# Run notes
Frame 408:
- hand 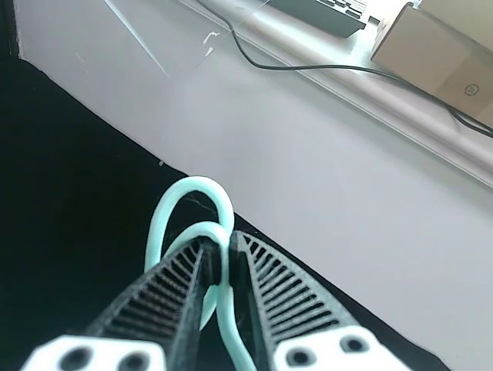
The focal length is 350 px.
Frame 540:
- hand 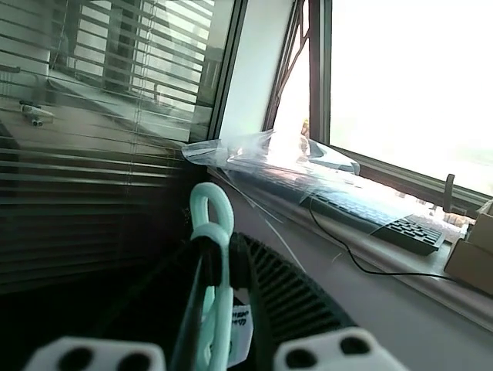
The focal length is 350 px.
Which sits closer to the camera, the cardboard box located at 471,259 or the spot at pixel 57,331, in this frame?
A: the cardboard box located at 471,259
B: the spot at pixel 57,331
A
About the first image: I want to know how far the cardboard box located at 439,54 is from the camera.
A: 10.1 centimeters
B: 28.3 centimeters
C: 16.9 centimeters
B
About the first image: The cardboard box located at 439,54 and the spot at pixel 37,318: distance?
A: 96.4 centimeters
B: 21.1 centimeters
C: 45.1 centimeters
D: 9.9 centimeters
C
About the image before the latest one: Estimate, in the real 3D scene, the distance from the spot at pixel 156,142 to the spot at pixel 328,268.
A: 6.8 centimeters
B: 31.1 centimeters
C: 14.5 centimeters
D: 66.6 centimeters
B
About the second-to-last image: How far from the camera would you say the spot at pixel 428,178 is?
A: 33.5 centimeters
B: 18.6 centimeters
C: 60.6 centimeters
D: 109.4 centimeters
A
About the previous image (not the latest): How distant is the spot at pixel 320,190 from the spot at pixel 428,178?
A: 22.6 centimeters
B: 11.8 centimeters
B
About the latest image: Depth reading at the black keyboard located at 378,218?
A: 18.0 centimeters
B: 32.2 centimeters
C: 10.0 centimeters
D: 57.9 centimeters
D
